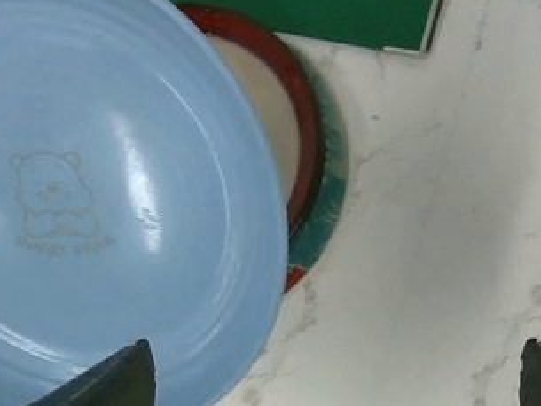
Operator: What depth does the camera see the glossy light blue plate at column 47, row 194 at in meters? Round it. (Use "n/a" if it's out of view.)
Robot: 0.30
